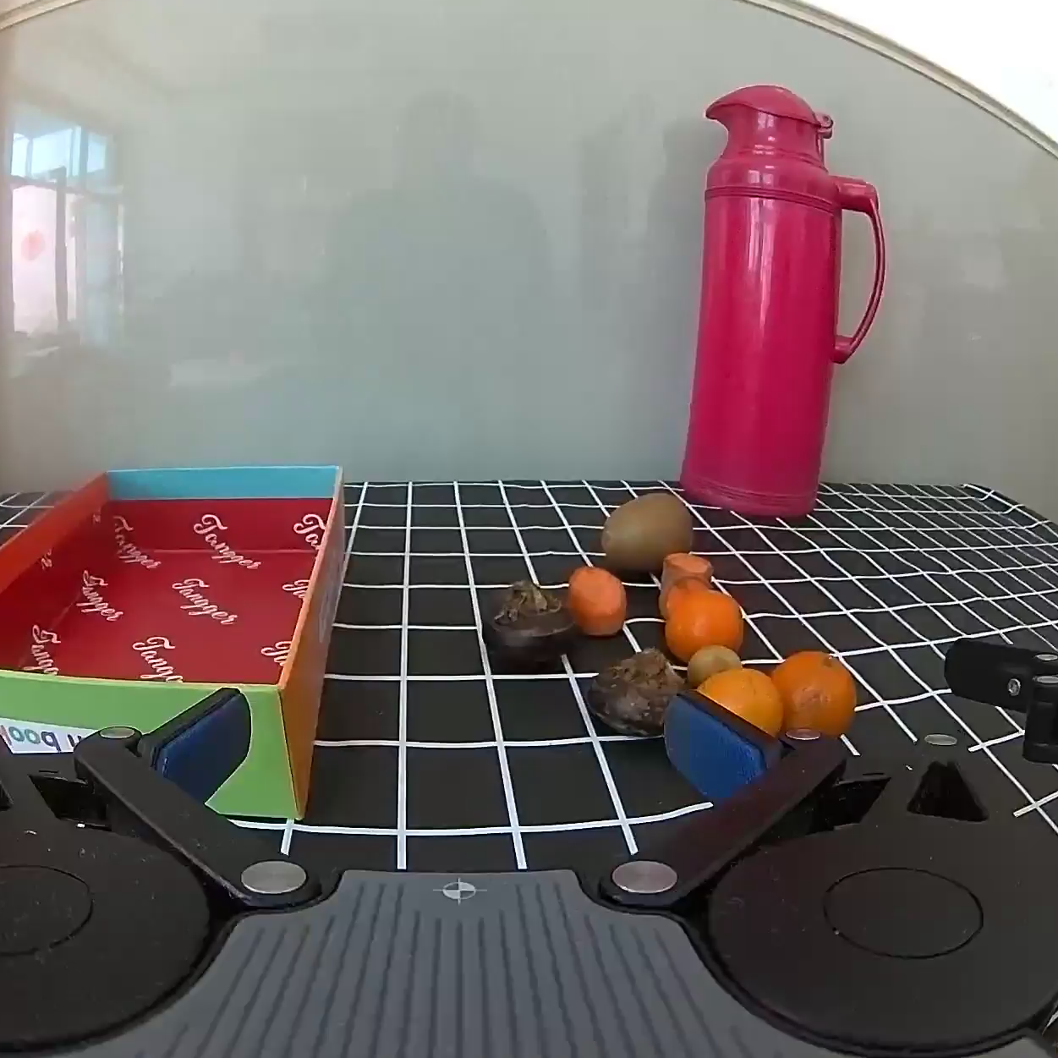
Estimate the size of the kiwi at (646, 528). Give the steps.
Actual size ≈ 5.0 cm
Edge pixels: (646, 494), (646, 572)
Size in the image = 572 - 494 = 78 px
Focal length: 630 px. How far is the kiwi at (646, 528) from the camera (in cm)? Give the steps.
Distance = focal length × actual size / size in the image = 630 × 5.0 / 78 = 40.4 cm
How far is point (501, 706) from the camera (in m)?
0.269
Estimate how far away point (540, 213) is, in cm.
51.6
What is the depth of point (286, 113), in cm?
46.4
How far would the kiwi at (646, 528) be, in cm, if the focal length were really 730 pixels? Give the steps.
Distance = focal length × actual size / size in the image = 730 × 5.0 / 78 = 46.8 cm
